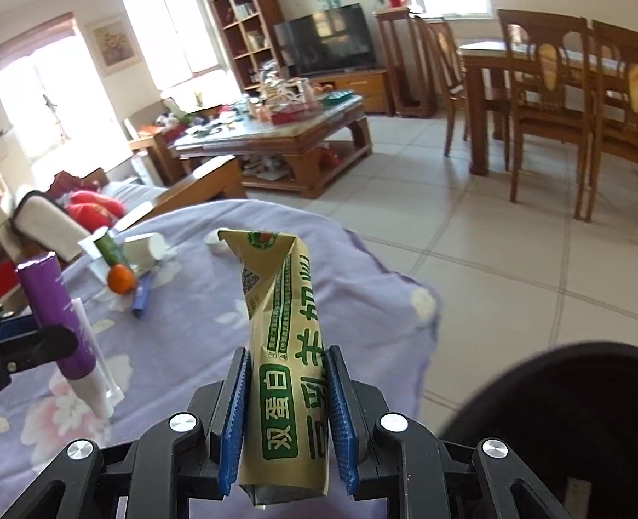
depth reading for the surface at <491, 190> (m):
1.76
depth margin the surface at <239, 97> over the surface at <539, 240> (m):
2.95
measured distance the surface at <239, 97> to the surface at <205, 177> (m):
3.69
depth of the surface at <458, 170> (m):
2.01
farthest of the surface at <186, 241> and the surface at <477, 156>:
surface at <477, 156>
